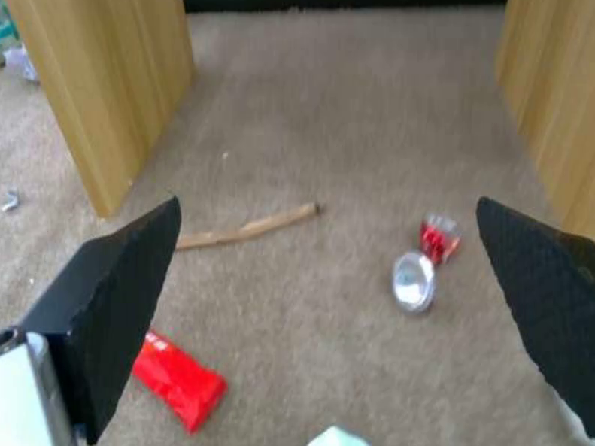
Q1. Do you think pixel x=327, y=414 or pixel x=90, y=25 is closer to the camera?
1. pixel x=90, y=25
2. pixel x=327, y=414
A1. 2.

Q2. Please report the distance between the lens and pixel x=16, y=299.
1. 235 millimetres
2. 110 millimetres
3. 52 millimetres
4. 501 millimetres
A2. 4.

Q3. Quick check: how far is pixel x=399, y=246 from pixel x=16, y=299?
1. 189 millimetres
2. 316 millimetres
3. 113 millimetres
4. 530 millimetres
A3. 4.

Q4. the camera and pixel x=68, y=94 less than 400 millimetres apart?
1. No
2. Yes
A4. 1.

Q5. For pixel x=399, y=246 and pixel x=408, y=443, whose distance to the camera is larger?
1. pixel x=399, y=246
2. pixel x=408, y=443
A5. 1.

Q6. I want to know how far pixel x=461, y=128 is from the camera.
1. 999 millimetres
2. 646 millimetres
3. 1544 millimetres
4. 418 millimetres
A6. 2.

